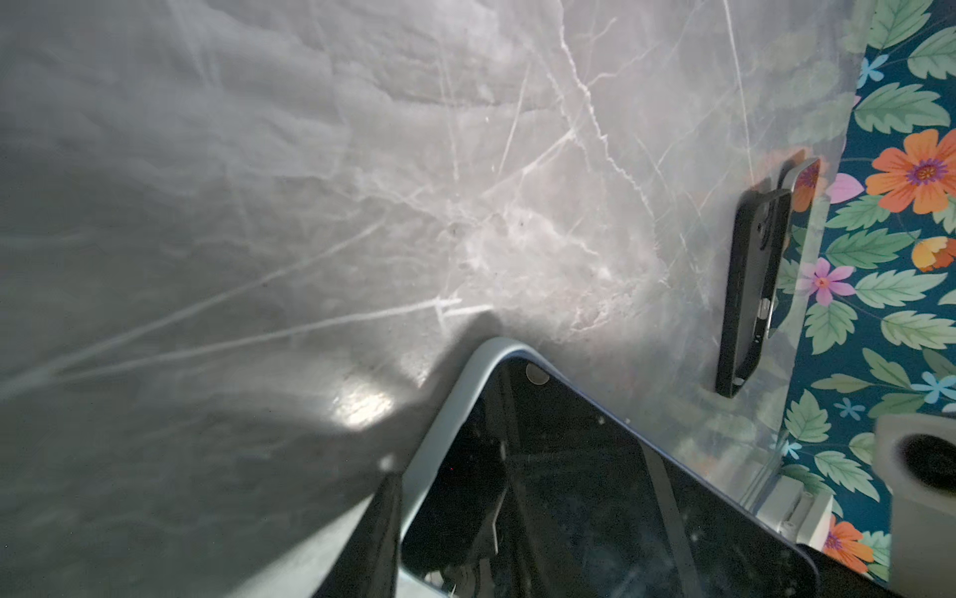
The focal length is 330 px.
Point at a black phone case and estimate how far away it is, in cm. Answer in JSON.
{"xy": [762, 223], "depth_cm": 24.6}
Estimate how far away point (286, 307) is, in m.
0.076
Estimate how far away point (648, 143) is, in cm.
15.1
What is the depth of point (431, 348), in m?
0.102
